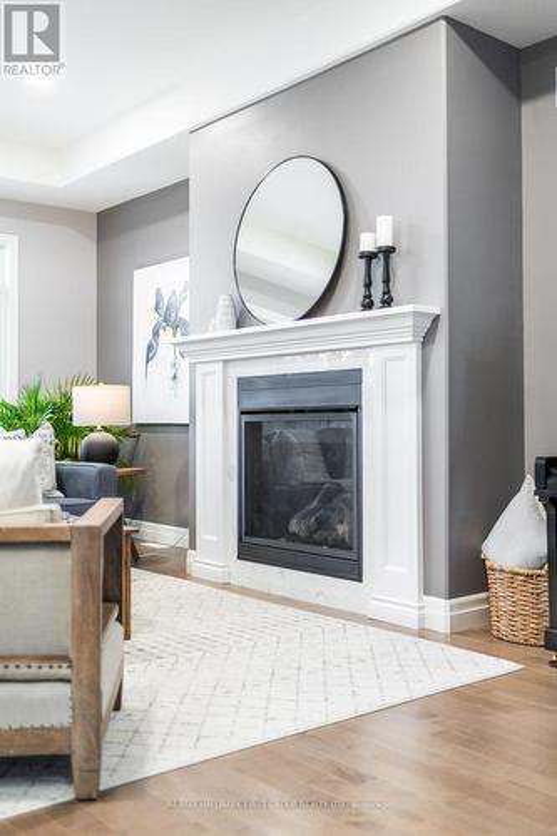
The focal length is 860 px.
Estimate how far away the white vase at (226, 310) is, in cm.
474.6
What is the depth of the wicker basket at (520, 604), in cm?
350.4
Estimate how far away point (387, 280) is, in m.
3.863
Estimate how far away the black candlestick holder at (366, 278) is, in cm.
393.6
